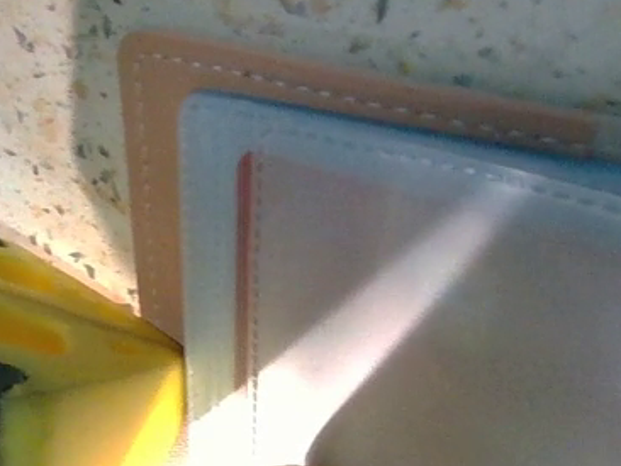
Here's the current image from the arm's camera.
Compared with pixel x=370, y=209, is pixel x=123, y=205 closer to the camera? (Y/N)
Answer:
N
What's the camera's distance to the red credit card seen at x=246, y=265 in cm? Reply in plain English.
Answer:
In this image, the depth of the red credit card seen at x=246, y=265 is roughly 8.6 centimetres.
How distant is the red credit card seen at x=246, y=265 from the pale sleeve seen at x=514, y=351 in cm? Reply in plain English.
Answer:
A straight line from the pale sleeve seen at x=514, y=351 to the red credit card seen at x=246, y=265 would be 3.4 centimetres long.
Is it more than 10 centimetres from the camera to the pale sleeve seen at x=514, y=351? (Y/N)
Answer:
N
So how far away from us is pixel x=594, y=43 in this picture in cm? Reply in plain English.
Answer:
The distance between the lens and pixel x=594, y=43 is 6.4 centimetres.
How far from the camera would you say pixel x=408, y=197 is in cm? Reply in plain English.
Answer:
The camera sees pixel x=408, y=197 at a depth of 7.1 centimetres.
